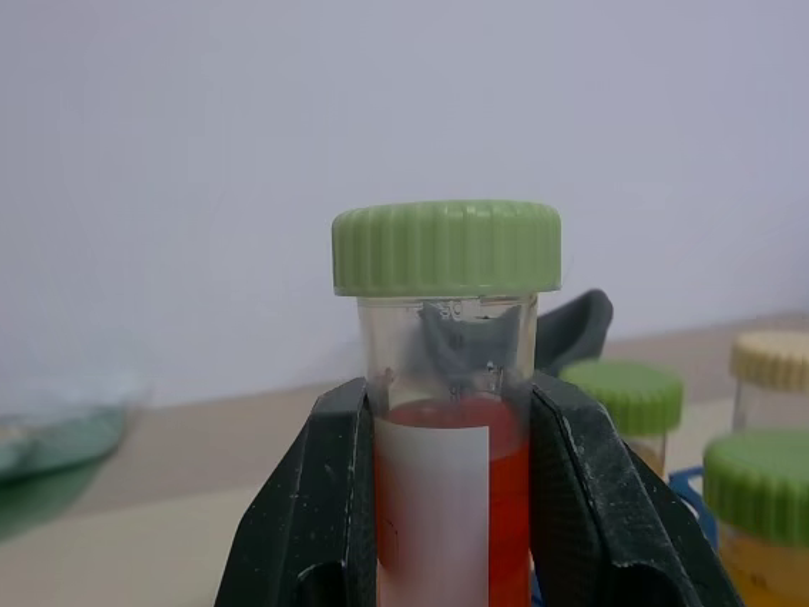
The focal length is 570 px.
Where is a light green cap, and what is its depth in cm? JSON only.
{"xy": [479, 248], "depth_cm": 7.0}
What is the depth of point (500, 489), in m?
0.078
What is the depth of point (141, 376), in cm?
53.7
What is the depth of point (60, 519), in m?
0.364
